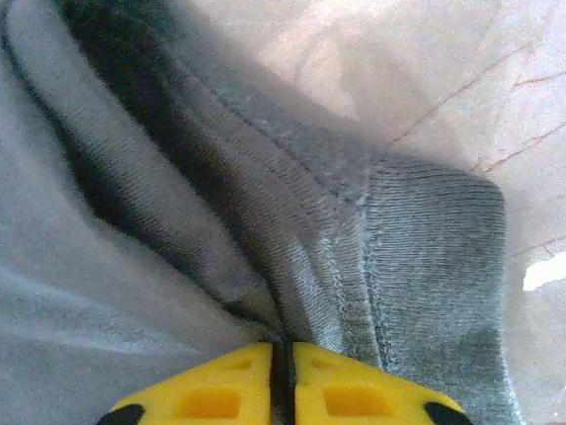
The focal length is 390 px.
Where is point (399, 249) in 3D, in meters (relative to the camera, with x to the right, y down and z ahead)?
(0.023, 0.007, 0.075)

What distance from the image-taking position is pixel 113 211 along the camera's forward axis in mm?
81

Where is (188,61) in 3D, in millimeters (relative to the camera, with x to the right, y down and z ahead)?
(-18, -29, 75)

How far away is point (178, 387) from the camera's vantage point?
6.9cm

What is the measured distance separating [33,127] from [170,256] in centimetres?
3.7

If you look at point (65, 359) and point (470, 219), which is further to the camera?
point (65, 359)

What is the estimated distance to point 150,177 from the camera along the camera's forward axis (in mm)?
78

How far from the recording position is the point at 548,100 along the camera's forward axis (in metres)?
0.065

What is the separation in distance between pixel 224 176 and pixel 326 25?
3.4 cm

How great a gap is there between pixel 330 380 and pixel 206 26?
0.072 meters

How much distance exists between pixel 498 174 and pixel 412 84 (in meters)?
0.023

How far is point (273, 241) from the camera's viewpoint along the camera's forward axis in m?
0.079

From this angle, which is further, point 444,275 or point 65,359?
point 65,359

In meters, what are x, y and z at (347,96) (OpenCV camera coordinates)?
(0.012, -0.022, 0.074)

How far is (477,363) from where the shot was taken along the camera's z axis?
8.0cm

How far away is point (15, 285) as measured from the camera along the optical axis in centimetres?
9.1

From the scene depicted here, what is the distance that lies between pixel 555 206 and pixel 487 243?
0.043ft

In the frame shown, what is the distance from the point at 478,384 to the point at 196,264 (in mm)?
65

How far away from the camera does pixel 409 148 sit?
0.074 metres

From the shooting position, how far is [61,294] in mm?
90
